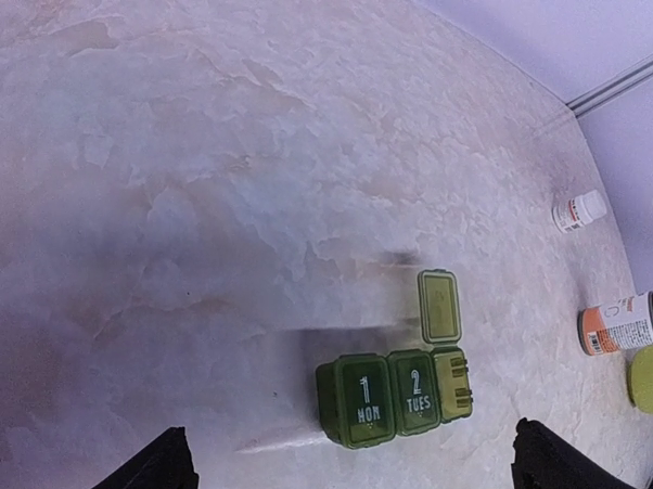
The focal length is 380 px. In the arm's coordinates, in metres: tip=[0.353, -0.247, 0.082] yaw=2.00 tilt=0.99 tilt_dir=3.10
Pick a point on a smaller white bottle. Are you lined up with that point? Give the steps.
Smaller white bottle: pixel (587, 208)
Going straight down, the gripper lands at: (255, 433)
Error right in the picture: about 0.332 m
Error up in the picture: about 0.195 m
Picture right, in the arm's axes = (cos(yaw), sin(yaw)) = (cos(2.00), sin(2.00)) = (-0.416, 0.909)
Picture up, in the arm's axes = (-sin(yaw), cos(yaw)) = (-0.909, -0.416)
Move = error right * picture right + error up * picture up = 0.332 * (-0.416, 0.909) + 0.195 * (-0.909, -0.416) = (-0.315, 0.221) m
New position = tip + move = (0.353, -0.247) + (-0.315, 0.221) = (0.038, -0.026) m
Distance to move = sqrt((-0.315)^2 + 0.221^2) = 0.385 m
Lined up (within 0.02 m)? 0.385 >= 0.02, so no
